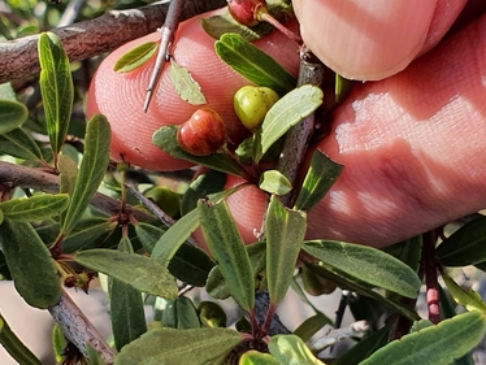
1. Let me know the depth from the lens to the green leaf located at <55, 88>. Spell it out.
ten centimetres
